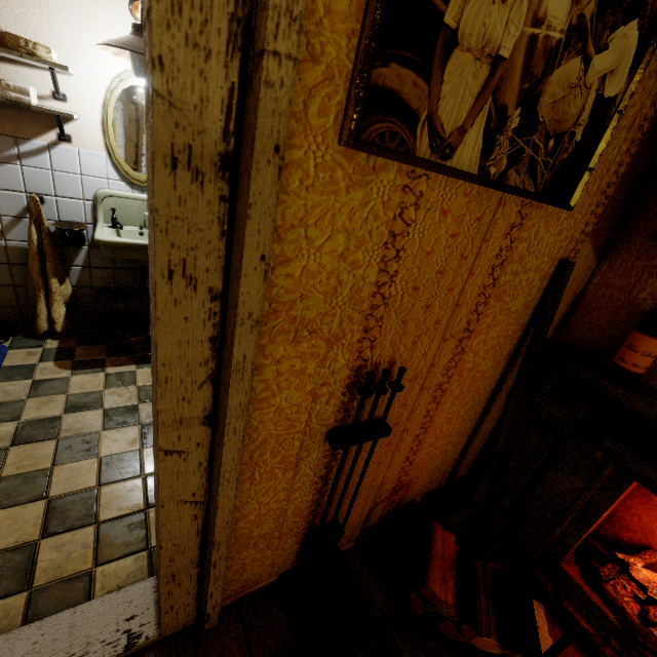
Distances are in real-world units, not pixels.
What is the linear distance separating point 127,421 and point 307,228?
6.83ft

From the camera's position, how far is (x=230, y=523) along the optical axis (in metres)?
1.06

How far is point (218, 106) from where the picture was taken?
0.55m

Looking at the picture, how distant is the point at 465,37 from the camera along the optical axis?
2.28 ft

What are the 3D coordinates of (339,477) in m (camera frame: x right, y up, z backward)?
(0.04, -0.61, -1.34)

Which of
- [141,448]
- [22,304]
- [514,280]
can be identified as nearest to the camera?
[514,280]

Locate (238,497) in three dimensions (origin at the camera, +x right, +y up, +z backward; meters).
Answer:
(-0.30, -0.56, -1.09)

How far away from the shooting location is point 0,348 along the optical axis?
2.49 metres

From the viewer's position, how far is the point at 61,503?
163 centimetres

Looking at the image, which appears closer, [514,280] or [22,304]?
[514,280]

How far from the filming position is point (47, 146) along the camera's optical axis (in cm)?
237

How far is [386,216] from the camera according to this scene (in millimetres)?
828

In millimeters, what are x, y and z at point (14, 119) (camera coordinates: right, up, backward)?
(-2135, 1422, -2236)

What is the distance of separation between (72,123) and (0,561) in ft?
8.84

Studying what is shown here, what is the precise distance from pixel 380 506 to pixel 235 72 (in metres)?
1.80

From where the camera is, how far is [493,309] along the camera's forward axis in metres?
1.28

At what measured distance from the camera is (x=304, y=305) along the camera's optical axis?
84 cm

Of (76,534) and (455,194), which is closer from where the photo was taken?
(455,194)

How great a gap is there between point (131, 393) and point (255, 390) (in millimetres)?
1947

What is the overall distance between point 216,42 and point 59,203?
2.86 m

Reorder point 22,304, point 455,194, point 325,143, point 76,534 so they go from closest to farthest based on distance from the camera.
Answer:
point 325,143 < point 455,194 < point 76,534 < point 22,304

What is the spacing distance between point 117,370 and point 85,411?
47cm

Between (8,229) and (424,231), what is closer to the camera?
(424,231)
